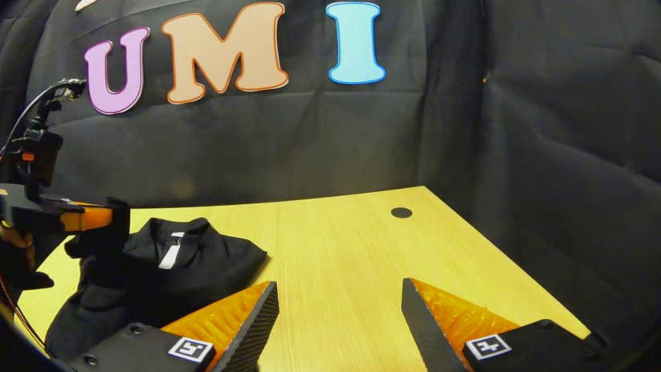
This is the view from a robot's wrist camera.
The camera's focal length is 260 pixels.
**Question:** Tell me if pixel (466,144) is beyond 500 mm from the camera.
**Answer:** yes

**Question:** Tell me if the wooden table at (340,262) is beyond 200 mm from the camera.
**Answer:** yes

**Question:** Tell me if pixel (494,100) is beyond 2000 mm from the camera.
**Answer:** no

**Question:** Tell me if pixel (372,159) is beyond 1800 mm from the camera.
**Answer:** no

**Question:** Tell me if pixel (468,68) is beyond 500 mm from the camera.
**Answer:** yes

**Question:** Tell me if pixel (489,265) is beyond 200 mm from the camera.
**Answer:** yes

